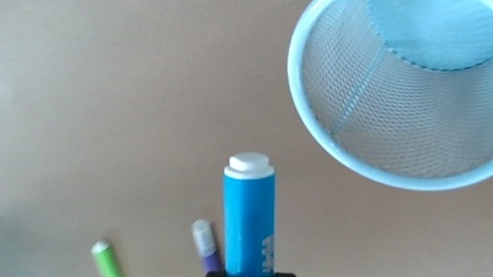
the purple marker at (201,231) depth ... 17.7 in
